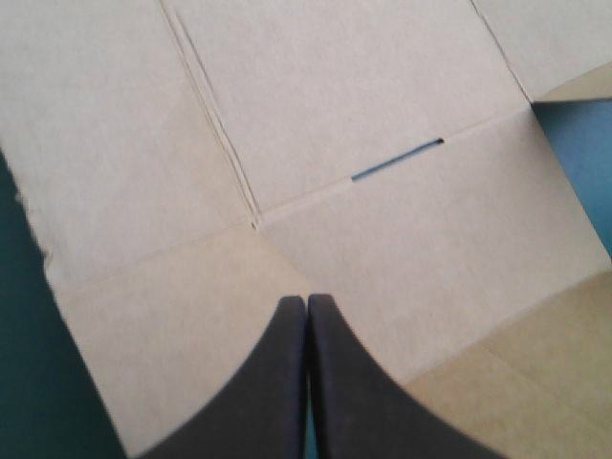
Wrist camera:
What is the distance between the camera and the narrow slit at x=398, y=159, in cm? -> ~27.7 cm
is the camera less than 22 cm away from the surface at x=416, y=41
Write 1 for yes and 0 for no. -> 0
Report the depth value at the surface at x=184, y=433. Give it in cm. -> ~6.5 cm
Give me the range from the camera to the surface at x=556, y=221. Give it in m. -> ~0.281 m
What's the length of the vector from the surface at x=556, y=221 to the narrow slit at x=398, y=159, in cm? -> ~10.0 cm
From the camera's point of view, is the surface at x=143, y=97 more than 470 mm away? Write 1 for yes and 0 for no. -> 0
